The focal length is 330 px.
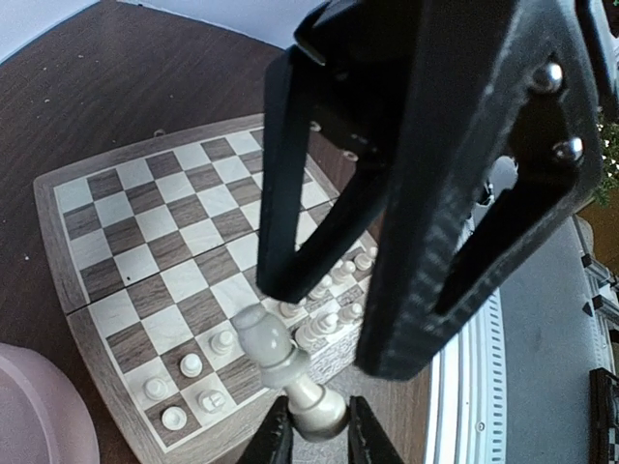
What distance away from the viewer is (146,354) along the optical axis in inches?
7.97

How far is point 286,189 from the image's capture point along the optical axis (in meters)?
0.095

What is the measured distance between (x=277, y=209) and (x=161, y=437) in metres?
0.192

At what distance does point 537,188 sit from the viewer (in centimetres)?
6.7

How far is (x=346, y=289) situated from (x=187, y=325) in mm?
145

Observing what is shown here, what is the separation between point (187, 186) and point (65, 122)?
0.197 meters

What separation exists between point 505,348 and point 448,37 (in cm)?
43.6

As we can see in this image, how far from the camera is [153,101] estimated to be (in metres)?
0.351

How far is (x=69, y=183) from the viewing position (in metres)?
0.235

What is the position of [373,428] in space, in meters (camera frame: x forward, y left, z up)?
(0.072, -0.014, -0.047)

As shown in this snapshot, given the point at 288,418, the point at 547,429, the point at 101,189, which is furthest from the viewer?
the point at 547,429

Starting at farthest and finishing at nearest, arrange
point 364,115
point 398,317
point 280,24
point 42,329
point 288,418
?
point 280,24 > point 42,329 > point 364,115 > point 288,418 > point 398,317

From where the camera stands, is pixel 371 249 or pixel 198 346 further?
pixel 371 249

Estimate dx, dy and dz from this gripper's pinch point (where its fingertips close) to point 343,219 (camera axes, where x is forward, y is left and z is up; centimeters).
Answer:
(1.5, -0.7, 6.0)

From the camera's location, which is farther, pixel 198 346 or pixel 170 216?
pixel 170 216

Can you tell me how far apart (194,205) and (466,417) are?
0.356m

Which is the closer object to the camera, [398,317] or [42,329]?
[398,317]

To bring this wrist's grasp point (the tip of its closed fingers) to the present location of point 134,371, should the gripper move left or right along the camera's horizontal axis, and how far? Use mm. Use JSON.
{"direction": "left", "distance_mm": 131}

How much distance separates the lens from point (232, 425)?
20.2cm

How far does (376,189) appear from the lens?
114 mm

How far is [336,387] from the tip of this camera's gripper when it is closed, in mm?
193

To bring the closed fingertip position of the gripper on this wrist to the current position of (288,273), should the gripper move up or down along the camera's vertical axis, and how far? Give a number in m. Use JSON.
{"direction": "up", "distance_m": 0.043}

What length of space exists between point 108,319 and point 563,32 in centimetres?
27.3

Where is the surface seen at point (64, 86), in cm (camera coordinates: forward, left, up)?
(30.8, 33.7, 20.6)

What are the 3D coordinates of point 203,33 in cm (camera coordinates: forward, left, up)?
(47.2, 20.3, 36.8)

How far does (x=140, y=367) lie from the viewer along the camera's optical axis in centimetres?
19.6

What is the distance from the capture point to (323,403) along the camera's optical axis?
7.7cm
